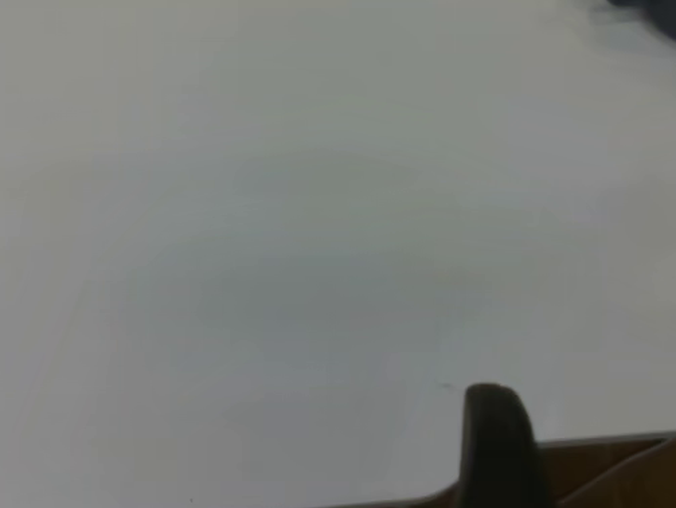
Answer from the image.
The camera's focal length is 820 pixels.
Next, the distance between the surface at column 544, row 417 and the surface at column 430, row 100. Answer in a sentence.

The distance is about 8.7 in.

Is the surface at column 81, row 199 nearer than 9.8 in to the camera or not? Return a boolean.

False

Work out how far the surface at column 430, row 100 is from the camera's viewpoint. Answer in a sentence.

I'd estimate 21.7 in.

How far from the surface at column 280, row 249 is the surface at column 277, row 413? Tell me briefly.

Approximately 4.0 in.

What's the camera's distance to the surface at column 153, row 203? Answer in a sentence.

Its depth is about 20.4 in.

Quick one: depth of the surface at column 112, row 31? Answer in a sentence.

It's 22.7 in away.

The surface at column 544, row 417 is how far from the camera? Tell me briefly.

Maybe 18.0 in.

Could you estimate how far the surface at column 277, row 413 is from the camera? Tell me briefly.

Close to 18.1 in.

